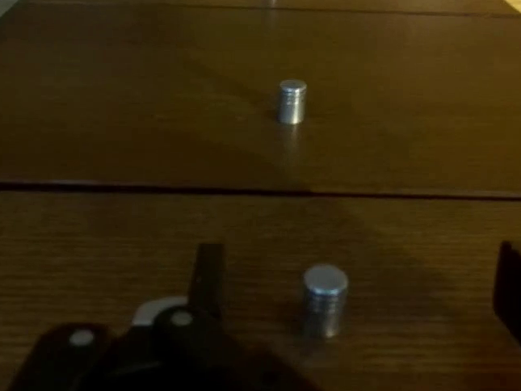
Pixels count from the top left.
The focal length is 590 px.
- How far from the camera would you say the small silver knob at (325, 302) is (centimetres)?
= 15.5
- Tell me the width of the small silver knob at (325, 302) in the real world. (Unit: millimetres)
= 11
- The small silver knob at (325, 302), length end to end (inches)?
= 0.8
